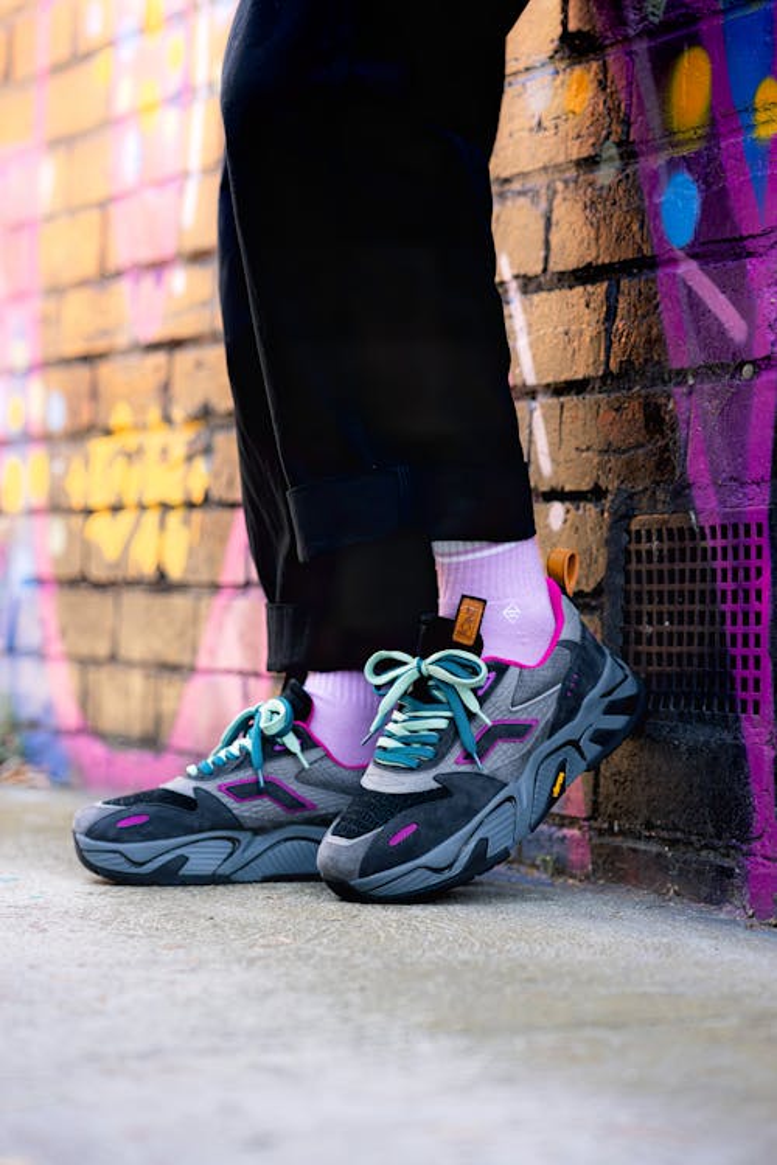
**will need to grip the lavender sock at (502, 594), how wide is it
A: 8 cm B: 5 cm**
A

